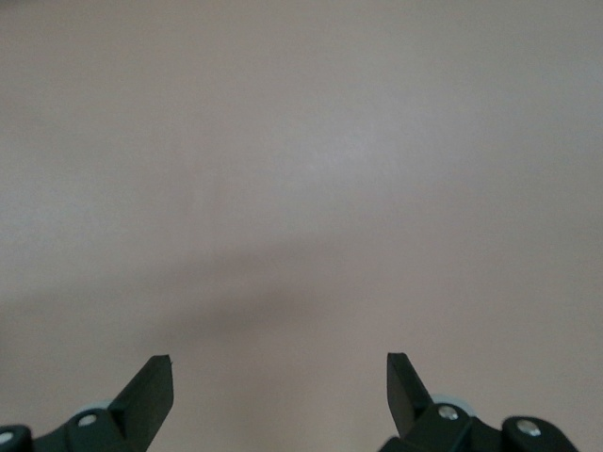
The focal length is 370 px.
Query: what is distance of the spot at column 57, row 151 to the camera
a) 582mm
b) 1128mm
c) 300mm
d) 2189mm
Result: a
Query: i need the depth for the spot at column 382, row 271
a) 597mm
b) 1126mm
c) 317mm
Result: a
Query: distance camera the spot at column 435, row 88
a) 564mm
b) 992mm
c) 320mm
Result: a
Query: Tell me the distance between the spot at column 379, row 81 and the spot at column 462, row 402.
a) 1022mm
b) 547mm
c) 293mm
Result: b
